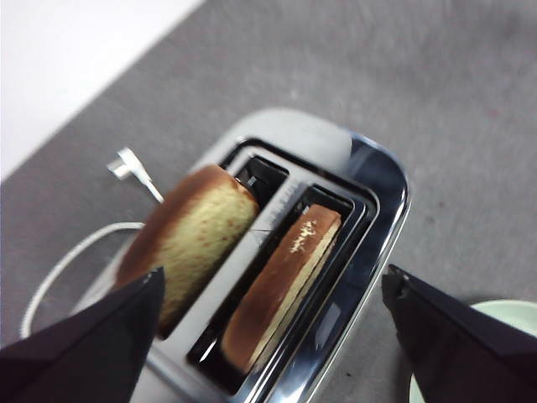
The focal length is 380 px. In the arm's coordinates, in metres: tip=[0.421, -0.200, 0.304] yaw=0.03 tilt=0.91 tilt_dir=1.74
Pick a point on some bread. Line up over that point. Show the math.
Bread: pixel (262, 316)
Going straight down, the gripper lands at: (307, 340)
Gap right in the image ~ -0.018 m
Gap up in the image ~ 0.005 m
Image right, in the arm's axes = (cos(yaw), sin(yaw)) = (cos(0.03), sin(0.03)) = (1.000, 0.030)
Image up, in the arm's axes = (-sin(yaw), cos(yaw)) = (-0.030, 1.000)
Move = gap right * image right + gap up * image up = -0.018 * (1.000, 0.030) + 0.005 * (-0.030, 1.000) = (-0.018, 0.004) m
Target = tip + move = (0.421, -0.200) + (-0.018, 0.004) = (0.403, -0.196) m
Distance to move = sqrt((-0.018)**2 + 0.004**2) = 0.018 m
Lined up before the move (within 0.02 m)? 0.018 < 0.02, so yes
